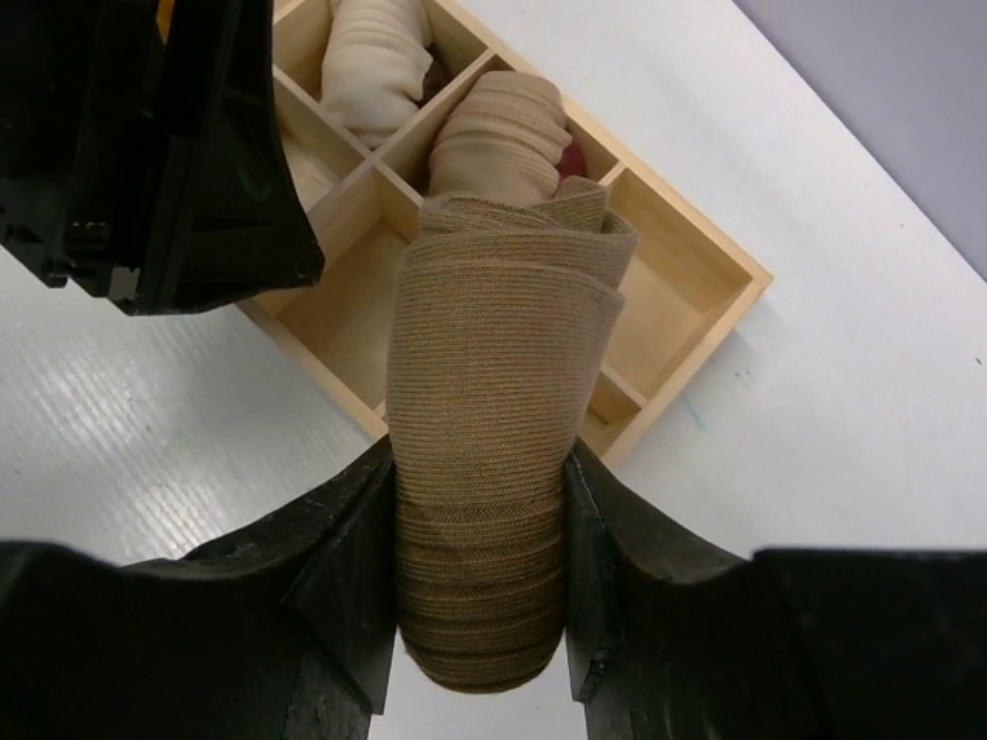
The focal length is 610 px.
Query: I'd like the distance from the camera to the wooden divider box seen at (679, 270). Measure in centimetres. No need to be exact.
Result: In camera coordinates, the wooden divider box seen at (679, 270) has a depth of 29 cm.
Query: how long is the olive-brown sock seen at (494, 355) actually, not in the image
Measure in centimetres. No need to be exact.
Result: The real-world length of the olive-brown sock seen at (494, 355) comes to approximately 9 cm.
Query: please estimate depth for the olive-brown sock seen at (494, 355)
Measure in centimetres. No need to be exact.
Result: The distance from the camera to the olive-brown sock seen at (494, 355) is 11 cm.
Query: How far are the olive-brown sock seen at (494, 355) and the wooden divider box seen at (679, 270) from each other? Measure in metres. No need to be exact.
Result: Measured point to point, the olive-brown sock seen at (494, 355) and the wooden divider box seen at (679, 270) are 0.20 m apart.
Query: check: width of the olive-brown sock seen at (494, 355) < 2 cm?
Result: No
